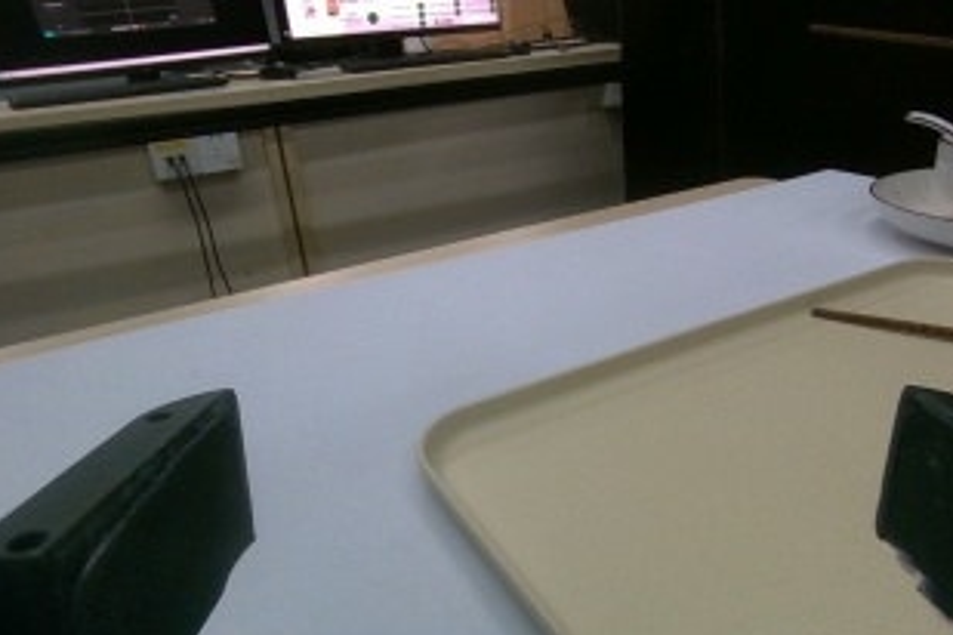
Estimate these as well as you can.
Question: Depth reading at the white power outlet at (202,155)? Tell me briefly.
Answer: From the viewpoint of this photo, the white power outlet at (202,155) is 1.379 m away.

